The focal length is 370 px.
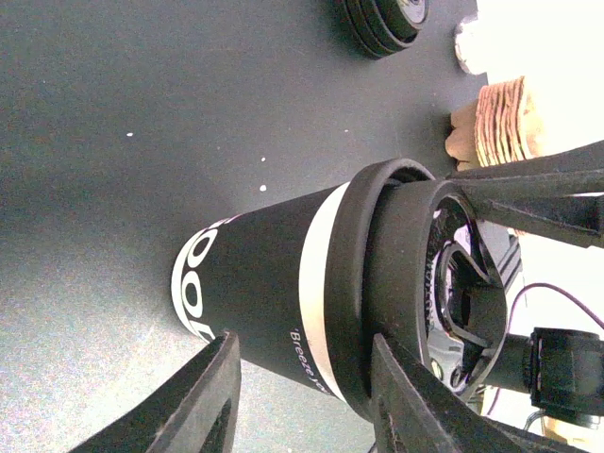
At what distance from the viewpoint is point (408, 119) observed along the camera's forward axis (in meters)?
0.362

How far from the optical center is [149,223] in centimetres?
16.9

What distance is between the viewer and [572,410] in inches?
13.28

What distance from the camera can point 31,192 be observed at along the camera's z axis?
5.38 inches

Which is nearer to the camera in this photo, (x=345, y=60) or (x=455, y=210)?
(x=455, y=210)

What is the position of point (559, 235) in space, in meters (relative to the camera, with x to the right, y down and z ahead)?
(0.093, 0.002, 0.134)

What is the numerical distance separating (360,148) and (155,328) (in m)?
0.205

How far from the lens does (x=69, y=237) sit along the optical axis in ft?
0.477

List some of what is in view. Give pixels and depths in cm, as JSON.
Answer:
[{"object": "black paper cup", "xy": [254, 279], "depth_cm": 12.3}]

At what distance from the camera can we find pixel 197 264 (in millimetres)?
155

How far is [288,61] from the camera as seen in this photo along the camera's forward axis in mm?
241

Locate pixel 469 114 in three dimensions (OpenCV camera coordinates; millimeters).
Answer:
(188, -130, 417)

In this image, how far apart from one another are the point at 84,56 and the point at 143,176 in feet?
0.176

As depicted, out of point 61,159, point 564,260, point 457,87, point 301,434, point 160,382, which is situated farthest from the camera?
point 564,260

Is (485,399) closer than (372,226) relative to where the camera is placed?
No

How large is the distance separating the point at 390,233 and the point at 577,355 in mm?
360

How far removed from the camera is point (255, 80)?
21.9cm

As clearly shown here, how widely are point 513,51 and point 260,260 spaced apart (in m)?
0.478
